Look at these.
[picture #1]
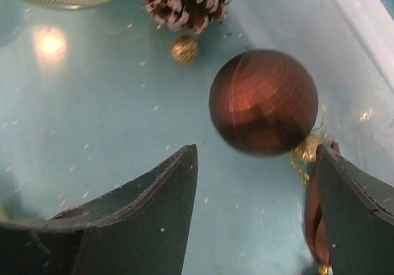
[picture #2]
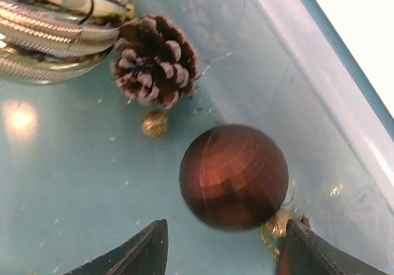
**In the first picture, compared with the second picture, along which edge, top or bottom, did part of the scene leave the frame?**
top

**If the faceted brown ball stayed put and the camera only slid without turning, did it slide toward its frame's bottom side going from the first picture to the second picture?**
no

